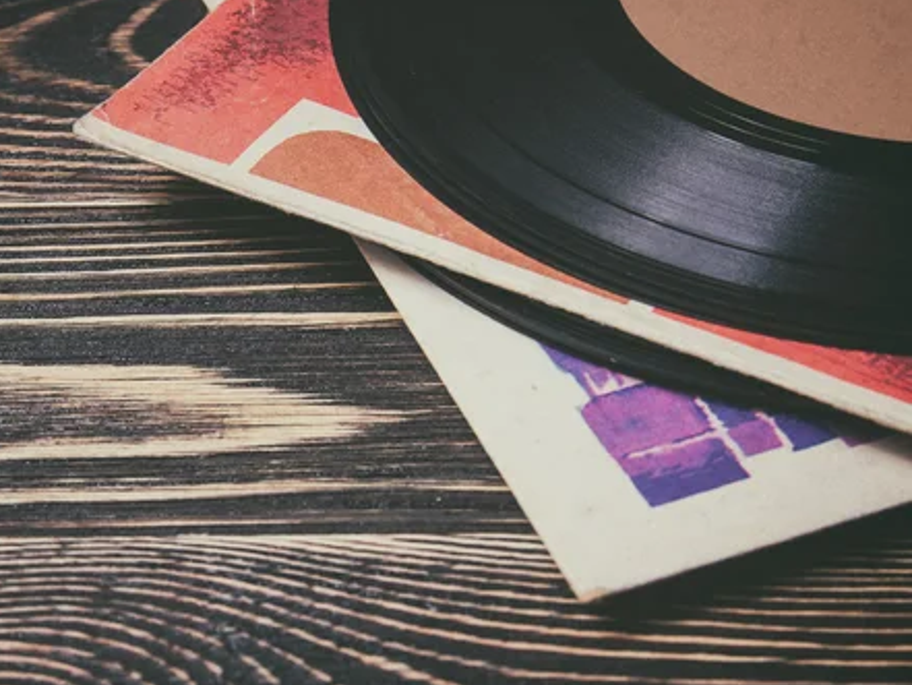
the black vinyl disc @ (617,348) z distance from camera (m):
0.214
